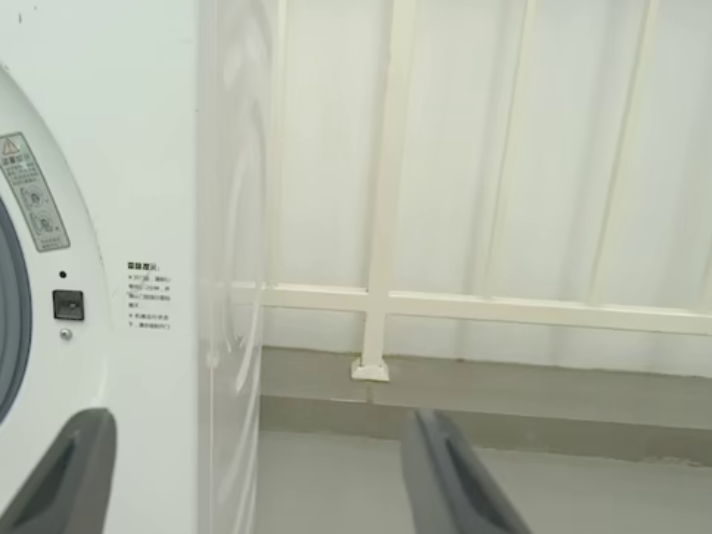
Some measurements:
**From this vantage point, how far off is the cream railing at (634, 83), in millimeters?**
1293 millimeters

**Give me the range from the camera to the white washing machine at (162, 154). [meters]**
0.438 meters

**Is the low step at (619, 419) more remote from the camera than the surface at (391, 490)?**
yes

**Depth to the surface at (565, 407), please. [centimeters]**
133.2 centimeters

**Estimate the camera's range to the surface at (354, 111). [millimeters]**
1287 millimeters

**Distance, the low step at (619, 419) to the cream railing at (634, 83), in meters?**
0.565 meters

